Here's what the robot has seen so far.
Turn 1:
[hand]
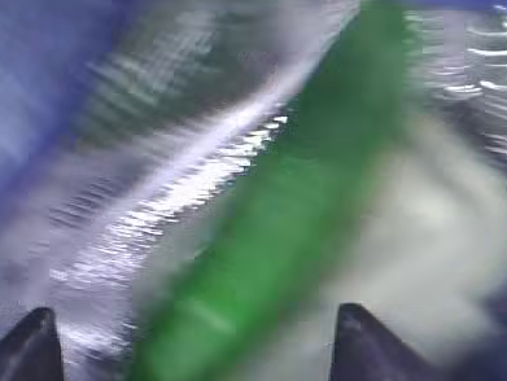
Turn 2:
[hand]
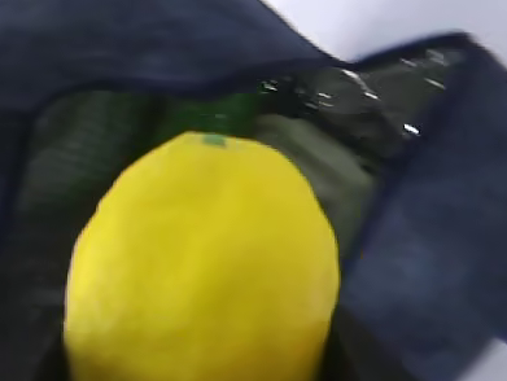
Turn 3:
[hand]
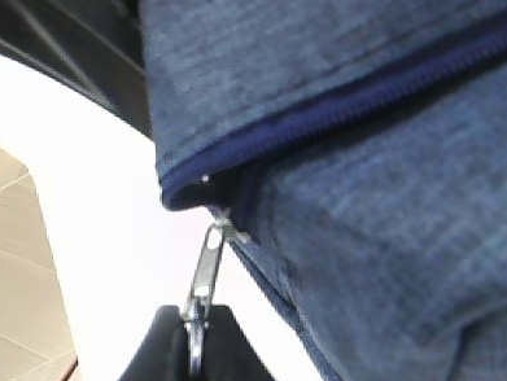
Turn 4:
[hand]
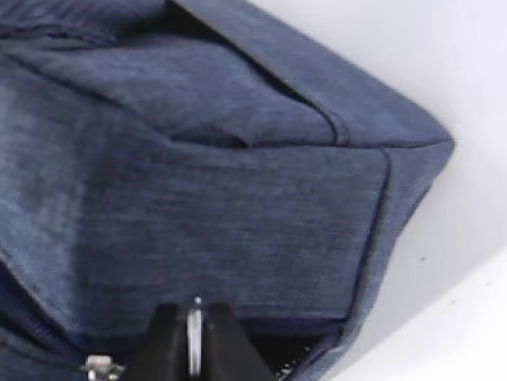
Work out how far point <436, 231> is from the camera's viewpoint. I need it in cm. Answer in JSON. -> {"estimate_cm": 25.1}
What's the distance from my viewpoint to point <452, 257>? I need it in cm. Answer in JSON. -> {"estimate_cm": 24.7}
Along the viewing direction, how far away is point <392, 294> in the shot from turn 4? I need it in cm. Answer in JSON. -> {"estimate_cm": 25.5}
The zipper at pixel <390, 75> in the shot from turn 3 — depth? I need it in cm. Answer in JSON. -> {"estimate_cm": 8.8}
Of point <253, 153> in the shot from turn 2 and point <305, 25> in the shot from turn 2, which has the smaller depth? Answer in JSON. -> {"estimate": "point <253, 153> in the shot from turn 2"}
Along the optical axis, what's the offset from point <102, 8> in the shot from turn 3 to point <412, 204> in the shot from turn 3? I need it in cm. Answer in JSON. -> {"estimate_cm": -2.8}
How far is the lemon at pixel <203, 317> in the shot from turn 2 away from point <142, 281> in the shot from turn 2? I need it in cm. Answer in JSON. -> {"estimate_cm": 1.0}
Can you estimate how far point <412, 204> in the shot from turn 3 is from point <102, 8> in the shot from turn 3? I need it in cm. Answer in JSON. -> {"estimate_cm": 6.8}
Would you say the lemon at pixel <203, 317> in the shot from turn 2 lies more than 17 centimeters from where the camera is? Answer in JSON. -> {"estimate": false}
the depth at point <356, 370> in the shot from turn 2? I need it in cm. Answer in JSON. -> {"estimate_cm": 9.3}
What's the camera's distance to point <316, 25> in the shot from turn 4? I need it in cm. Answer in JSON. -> {"estimate_cm": 28.1}
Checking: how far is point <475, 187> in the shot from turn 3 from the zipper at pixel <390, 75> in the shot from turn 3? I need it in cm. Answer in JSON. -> {"estimate_cm": 1.9}
